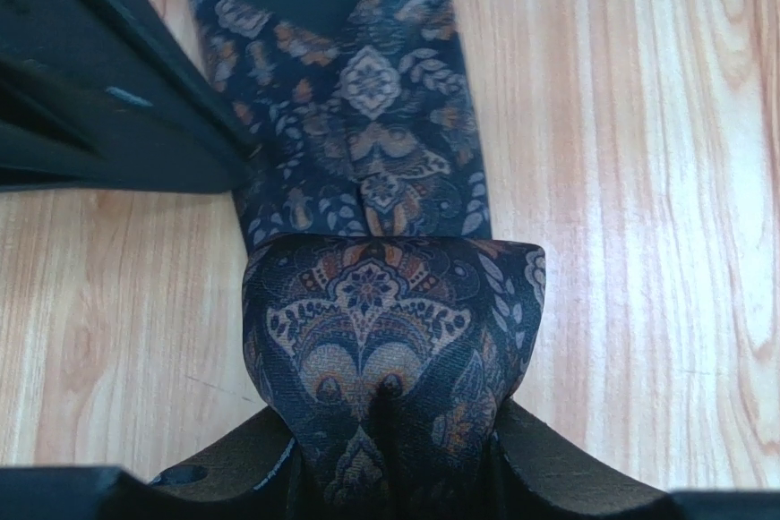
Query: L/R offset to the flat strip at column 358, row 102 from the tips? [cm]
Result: left by 1.2 centimetres
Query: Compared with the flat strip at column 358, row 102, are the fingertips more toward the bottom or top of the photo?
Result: bottom
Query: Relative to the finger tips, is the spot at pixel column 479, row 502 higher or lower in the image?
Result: lower
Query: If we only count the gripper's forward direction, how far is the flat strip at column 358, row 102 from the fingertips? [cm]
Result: ~6.5 centimetres
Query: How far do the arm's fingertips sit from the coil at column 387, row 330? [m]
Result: ~0.048 metres
